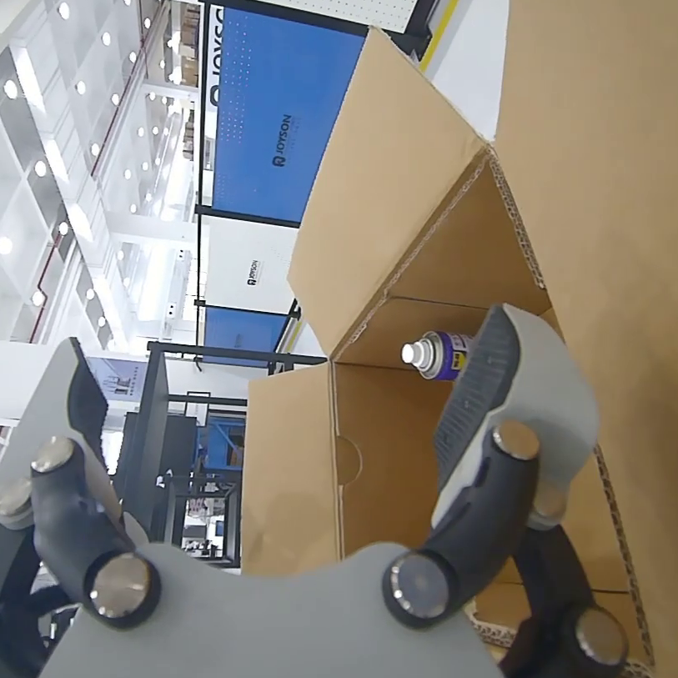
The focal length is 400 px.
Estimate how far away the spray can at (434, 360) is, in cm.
35.0
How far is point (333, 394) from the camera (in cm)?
44.6
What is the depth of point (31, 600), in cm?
7.1
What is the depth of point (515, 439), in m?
0.07
